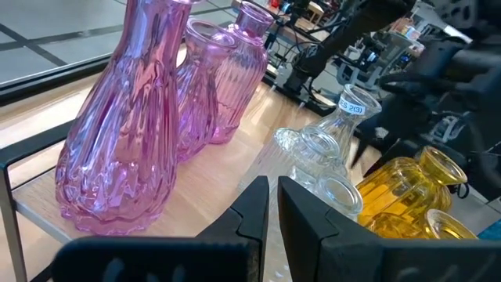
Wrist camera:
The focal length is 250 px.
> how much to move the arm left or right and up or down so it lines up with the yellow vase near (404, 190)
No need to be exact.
Roughly 4in right and 2in down.
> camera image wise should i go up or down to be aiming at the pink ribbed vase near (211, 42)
Up, in the camera frame.
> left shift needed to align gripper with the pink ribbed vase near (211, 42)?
yes
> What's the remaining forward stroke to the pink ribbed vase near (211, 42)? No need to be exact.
3in in the pointing direction.
